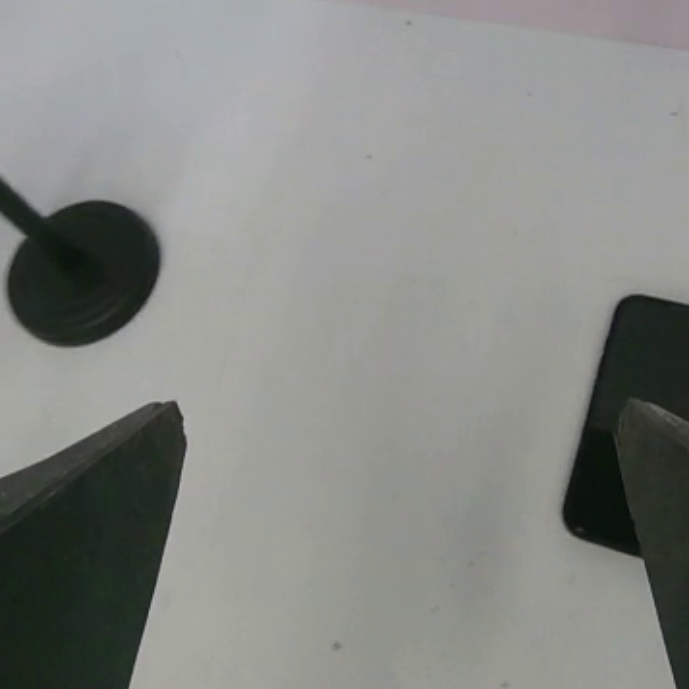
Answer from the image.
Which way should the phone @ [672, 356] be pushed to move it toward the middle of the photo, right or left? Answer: left
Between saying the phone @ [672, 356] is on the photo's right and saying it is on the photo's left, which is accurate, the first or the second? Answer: the first
